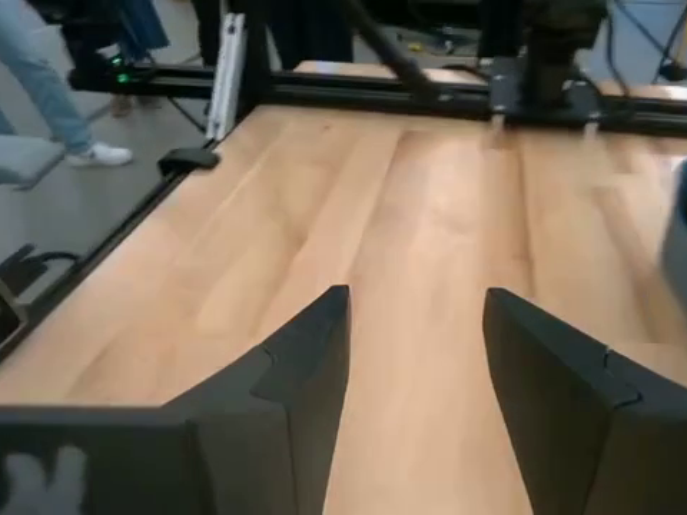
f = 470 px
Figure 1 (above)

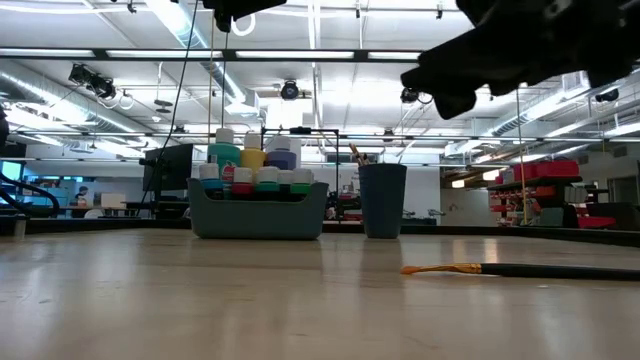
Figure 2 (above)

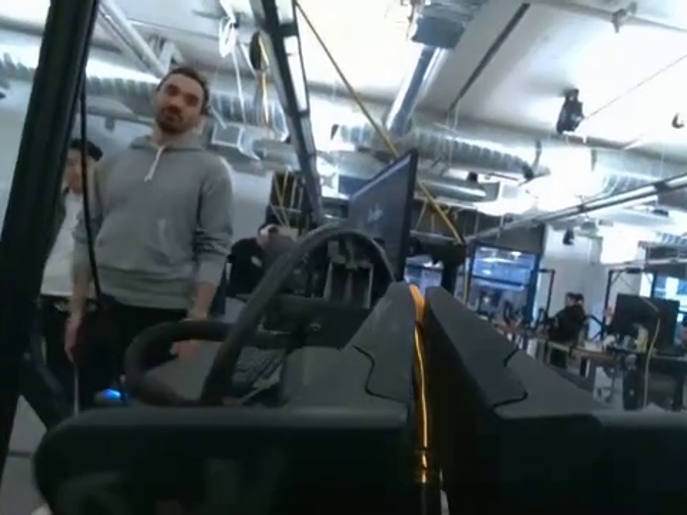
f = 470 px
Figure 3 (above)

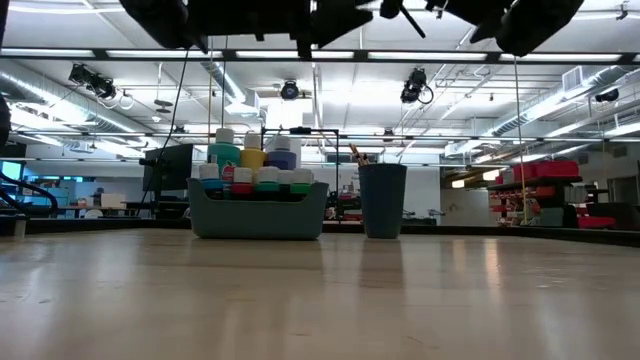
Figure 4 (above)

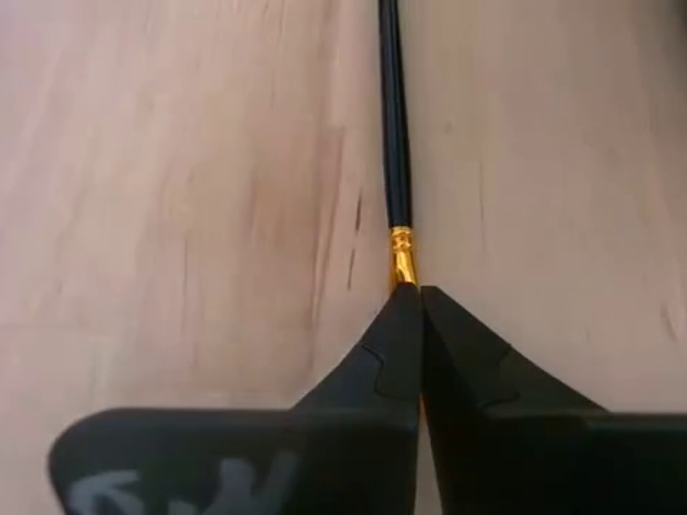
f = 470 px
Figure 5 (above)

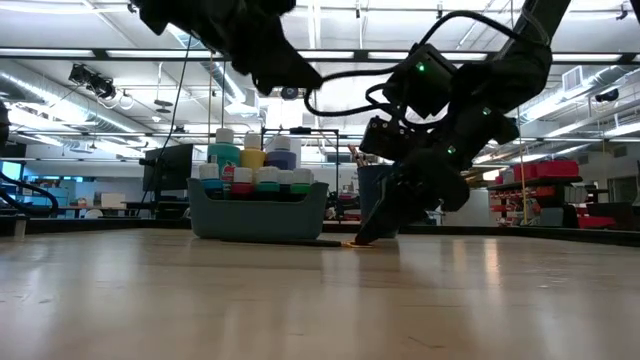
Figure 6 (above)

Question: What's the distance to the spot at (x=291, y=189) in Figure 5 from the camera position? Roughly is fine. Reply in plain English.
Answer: 0.12 m from the camera.

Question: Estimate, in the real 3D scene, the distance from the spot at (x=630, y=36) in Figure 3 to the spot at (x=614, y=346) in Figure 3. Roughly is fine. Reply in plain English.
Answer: 2.74 m or so.

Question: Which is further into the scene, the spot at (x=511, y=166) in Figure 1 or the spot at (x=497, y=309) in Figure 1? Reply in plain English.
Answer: The spot at (x=511, y=166) in Figure 1, it's more distant.

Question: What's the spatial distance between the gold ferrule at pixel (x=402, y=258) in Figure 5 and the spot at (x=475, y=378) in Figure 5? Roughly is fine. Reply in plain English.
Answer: Around 0.05 m, point to point.

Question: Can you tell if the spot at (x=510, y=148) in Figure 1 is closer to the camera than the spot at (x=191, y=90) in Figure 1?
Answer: Yes

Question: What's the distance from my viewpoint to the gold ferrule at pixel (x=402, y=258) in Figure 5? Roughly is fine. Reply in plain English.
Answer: 0.11 m from the camera.

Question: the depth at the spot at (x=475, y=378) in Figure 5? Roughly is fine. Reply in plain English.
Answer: 0.06 m or so.

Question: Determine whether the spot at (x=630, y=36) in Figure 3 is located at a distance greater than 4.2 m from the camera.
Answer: No

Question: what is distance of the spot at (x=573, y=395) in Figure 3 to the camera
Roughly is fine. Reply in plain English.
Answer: About 0.06 m.

